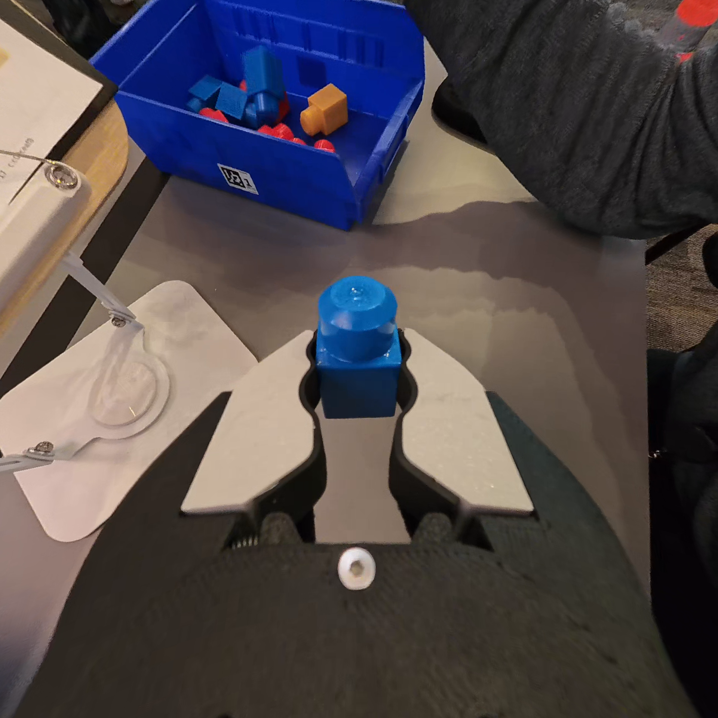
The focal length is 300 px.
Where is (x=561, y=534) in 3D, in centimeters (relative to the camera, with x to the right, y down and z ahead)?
(3.8, 3.3, 5.7)

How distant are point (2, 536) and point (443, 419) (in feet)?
1.32

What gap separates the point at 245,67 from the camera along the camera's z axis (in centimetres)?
36.3

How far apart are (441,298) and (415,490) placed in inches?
11.04

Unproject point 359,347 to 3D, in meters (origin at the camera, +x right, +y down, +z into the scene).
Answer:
(0.000, -0.004, 0.100)

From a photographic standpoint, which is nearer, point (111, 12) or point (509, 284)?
point (509, 284)

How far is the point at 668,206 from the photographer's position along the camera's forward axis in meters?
0.25

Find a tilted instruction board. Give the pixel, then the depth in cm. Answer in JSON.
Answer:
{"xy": [39, 116], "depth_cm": 15.2}

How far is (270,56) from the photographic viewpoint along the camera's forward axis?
1.185ft

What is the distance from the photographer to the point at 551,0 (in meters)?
0.21

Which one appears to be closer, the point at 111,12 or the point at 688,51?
the point at 688,51

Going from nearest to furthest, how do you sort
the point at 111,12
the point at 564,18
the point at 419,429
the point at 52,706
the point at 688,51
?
the point at 52,706, the point at 419,429, the point at 564,18, the point at 688,51, the point at 111,12

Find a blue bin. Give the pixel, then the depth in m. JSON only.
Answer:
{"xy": [272, 171], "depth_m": 0.300}

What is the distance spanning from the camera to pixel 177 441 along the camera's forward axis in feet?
0.25

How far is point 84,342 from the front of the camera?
1.018 ft

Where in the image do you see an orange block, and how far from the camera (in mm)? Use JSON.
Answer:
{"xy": [324, 110], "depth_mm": 361}

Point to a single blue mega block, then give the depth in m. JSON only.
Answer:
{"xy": [357, 373], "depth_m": 0.106}

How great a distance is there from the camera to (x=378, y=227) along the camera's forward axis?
35.1 centimetres

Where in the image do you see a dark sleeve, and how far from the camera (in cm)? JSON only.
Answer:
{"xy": [563, 97], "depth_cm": 24.4}

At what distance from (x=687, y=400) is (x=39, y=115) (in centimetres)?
49.8

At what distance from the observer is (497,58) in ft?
0.79

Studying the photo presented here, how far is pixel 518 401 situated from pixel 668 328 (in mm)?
1215
